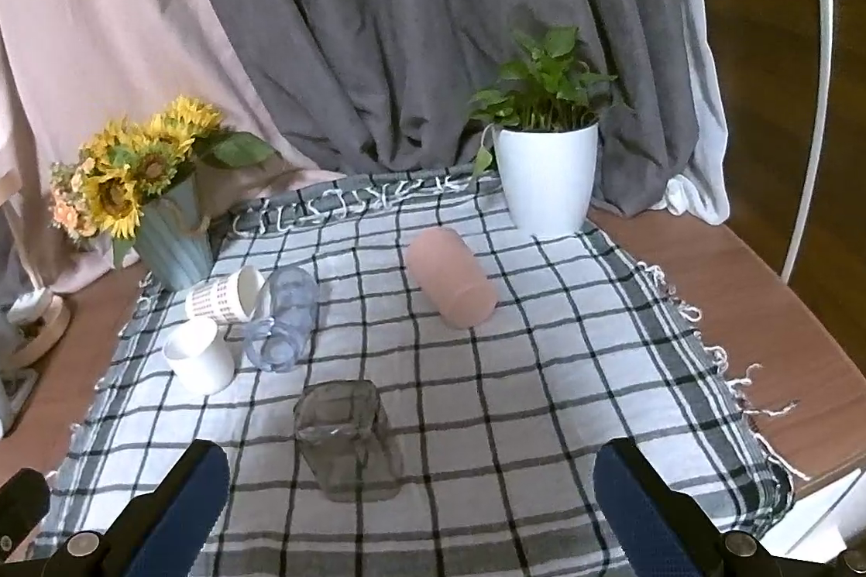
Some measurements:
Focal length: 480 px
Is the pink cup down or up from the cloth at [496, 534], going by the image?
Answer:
up
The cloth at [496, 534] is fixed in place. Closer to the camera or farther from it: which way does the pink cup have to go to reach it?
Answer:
closer
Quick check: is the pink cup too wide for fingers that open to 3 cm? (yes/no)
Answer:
yes
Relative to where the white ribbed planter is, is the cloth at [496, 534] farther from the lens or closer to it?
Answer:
closer
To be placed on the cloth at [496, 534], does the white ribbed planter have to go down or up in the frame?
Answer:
down
